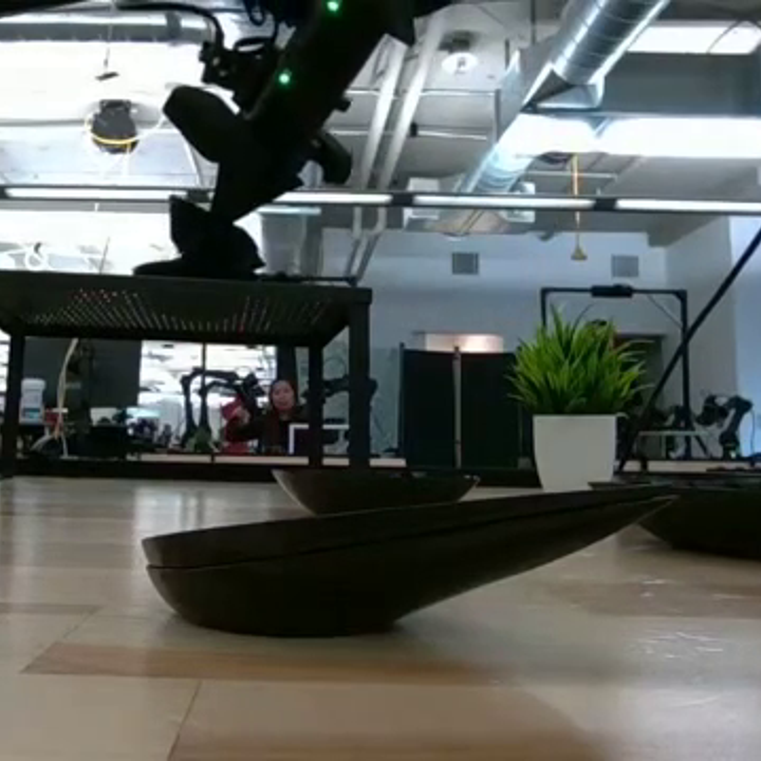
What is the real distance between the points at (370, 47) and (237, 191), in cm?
14.4
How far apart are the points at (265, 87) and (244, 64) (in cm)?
3.0
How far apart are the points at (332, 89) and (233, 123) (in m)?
0.09
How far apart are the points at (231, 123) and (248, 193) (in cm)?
8.1
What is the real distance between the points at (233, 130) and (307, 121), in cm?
7.1
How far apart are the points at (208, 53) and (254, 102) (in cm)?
5.1
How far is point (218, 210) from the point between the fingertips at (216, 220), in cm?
1.8
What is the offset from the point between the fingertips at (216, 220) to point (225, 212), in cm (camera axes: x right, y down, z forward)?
0.9, -0.2, -2.2
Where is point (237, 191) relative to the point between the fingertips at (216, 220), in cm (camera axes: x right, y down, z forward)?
2.1, -1.4, -4.2
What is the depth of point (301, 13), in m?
0.52
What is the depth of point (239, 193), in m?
0.55
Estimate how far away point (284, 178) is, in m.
0.56
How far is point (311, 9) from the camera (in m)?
0.49
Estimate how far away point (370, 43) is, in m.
0.49
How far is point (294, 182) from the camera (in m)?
0.57
